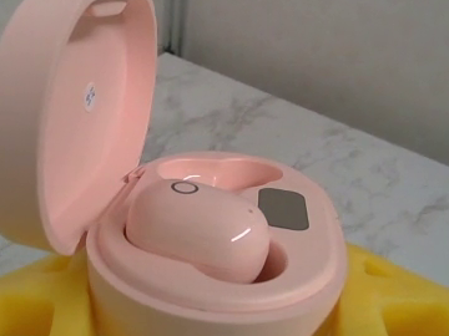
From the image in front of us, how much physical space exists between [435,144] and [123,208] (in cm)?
79.1

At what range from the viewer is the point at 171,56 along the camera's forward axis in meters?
0.894

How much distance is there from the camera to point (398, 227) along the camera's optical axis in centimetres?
59.4

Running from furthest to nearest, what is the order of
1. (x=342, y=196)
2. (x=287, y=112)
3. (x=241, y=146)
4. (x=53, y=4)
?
(x=287, y=112)
(x=241, y=146)
(x=342, y=196)
(x=53, y=4)

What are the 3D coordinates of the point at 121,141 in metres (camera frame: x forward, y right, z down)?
(0.098, -0.021, -0.005)

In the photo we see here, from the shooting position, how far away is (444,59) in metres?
0.711

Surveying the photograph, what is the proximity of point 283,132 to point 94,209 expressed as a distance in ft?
2.171

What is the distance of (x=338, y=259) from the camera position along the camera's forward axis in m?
0.071

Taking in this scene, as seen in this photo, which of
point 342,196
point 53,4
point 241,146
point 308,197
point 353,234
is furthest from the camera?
point 241,146

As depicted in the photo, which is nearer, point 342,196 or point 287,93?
point 342,196

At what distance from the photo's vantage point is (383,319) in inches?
2.72

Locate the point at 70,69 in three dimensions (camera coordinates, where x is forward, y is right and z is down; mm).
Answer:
(75, -24, -16)

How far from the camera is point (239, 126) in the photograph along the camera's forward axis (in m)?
0.730

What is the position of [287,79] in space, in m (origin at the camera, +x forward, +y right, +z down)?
(0.873, 0.113, -0.161)

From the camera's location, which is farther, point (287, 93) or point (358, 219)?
point (287, 93)

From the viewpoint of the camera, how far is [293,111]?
78.3 centimetres

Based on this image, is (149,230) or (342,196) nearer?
(149,230)

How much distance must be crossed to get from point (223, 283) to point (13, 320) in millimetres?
32

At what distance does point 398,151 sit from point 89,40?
70.5cm

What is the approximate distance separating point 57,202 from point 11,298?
1.4 cm

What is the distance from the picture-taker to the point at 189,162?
0.099 meters

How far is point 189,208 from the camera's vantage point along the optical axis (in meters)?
0.067

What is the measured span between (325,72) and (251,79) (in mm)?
153
